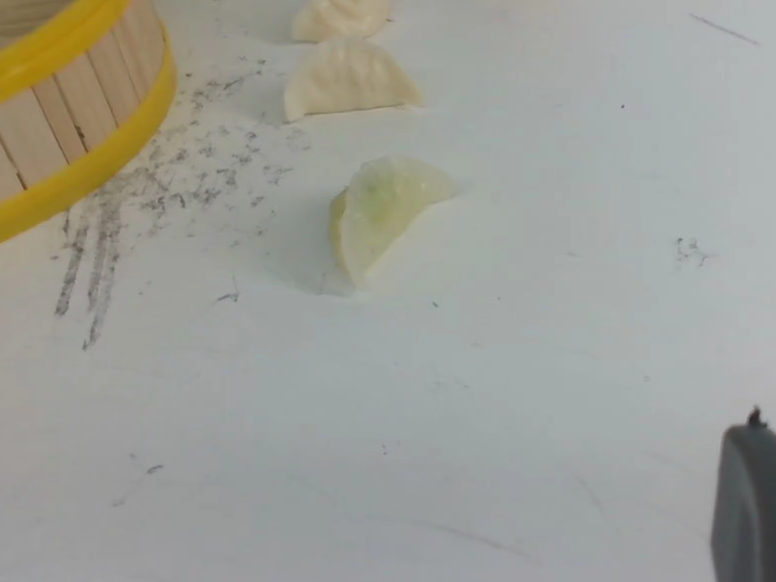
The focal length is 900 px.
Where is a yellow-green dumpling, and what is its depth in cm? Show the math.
Position in the image: (378, 206)
Endpoints: (334, 254), (425, 163)
Size in the image = sqrt((425 - 334)^2 + (254 - 163)^2) = 129 px
True size ≈ 4.7 cm
Distance from the camera = focal length * true size / size in the image = 900 * 4.7 / 129 = 32.8 cm
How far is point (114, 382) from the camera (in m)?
0.292
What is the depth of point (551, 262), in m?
0.307
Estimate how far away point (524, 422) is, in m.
0.261
